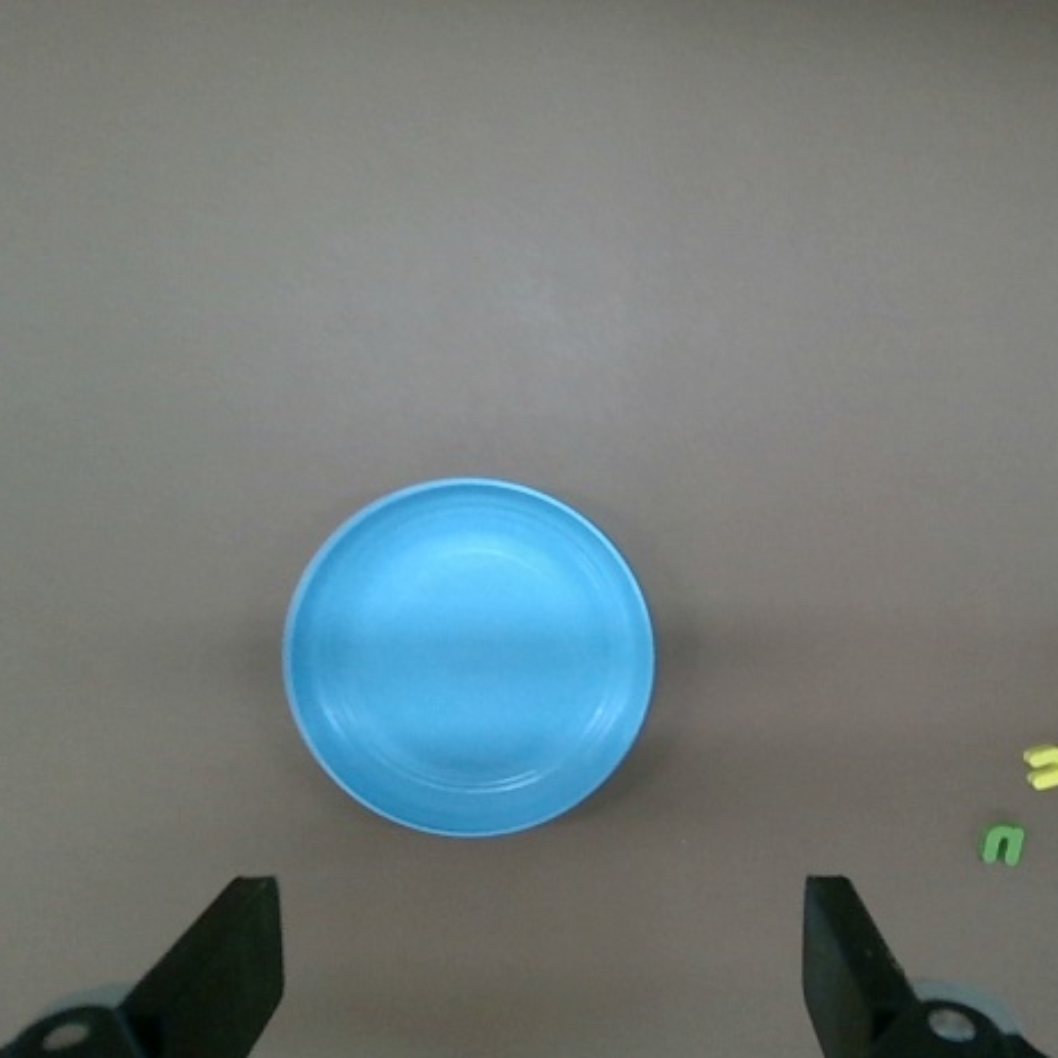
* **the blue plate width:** 0.199 m
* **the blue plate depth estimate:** 0.496 m
